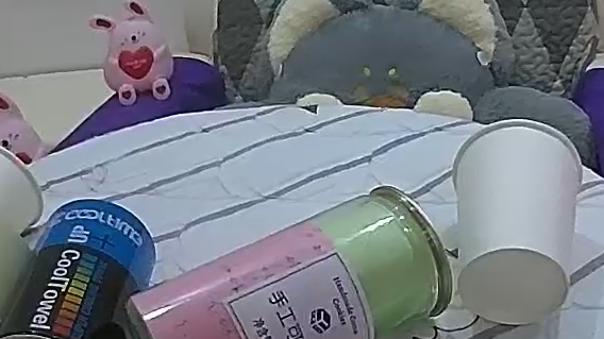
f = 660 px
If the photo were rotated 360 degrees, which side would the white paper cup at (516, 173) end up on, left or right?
right
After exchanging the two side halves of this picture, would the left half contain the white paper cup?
yes
